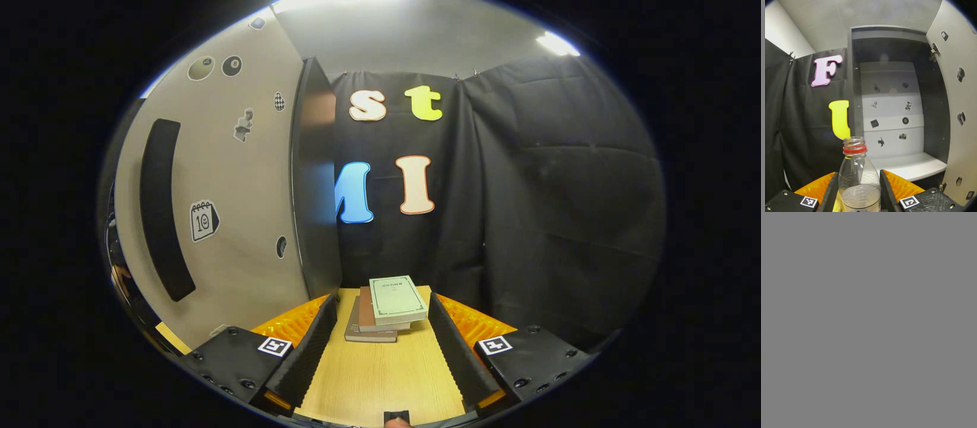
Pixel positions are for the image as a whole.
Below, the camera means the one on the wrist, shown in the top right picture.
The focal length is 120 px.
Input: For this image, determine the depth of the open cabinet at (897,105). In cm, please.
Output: About 65.0 cm
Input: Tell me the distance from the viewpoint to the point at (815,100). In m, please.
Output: About 0.872 m
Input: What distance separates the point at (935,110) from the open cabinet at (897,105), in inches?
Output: About 8.5 in
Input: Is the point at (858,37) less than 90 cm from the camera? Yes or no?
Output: Yes
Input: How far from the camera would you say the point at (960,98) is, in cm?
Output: About 31.8 cm
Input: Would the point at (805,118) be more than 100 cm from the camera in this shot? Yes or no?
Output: No
